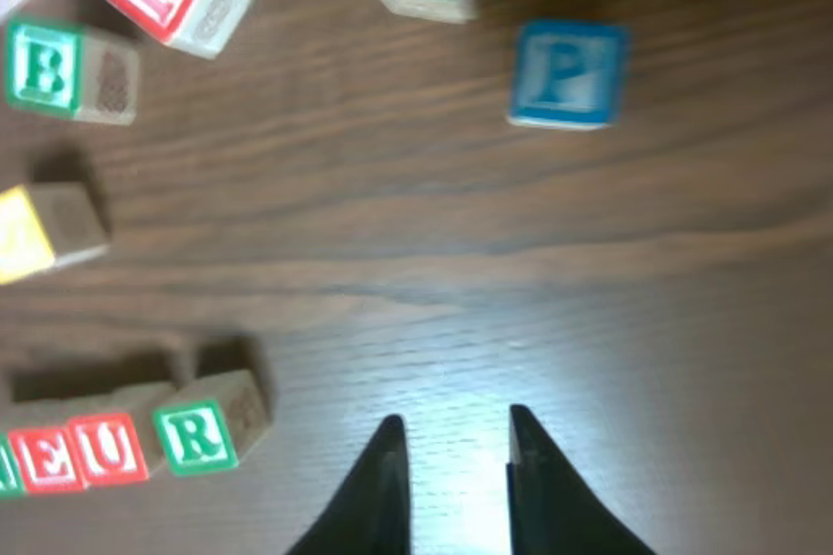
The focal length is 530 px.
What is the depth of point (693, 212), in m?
0.195
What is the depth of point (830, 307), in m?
0.195
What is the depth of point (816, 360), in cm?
19.9
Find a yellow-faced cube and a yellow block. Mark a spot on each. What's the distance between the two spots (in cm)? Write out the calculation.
Yellow-faced cube: at (36, 229), depth ≈ 19.9 cm
Yellow block: at (4, 223), depth ≈ 20.1 cm
Offset in the image plane ≈ 1.4 cm
Depth offset = 20.1 − 19.9 = 0.2 cm
Straight-line distance = √(offset in the image plane² + depth offset²) = √(1.4² + 0.2²) = 1.4 cm
